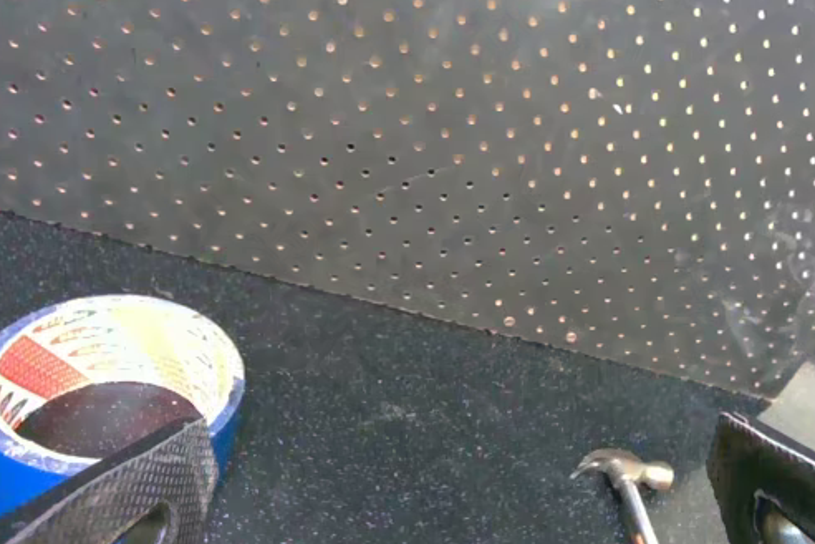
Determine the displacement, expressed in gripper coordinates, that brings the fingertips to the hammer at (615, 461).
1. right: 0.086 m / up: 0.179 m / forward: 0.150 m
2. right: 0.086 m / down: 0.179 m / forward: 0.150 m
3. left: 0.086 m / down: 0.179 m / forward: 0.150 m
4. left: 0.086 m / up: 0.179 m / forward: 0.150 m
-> 2.
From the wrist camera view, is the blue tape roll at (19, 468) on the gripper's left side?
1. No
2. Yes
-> 2.
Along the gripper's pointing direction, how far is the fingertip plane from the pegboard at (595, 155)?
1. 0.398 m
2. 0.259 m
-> 2.
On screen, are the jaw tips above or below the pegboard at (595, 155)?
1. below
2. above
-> 1.
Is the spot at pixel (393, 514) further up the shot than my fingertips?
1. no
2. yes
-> 1.
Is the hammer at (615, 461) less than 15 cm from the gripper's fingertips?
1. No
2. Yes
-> 1.
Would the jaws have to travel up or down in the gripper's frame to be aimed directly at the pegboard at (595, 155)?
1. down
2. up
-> 1.
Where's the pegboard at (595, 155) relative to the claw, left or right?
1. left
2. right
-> 2.
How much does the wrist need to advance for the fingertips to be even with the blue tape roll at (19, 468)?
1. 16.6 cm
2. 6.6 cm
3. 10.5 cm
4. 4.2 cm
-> 4.
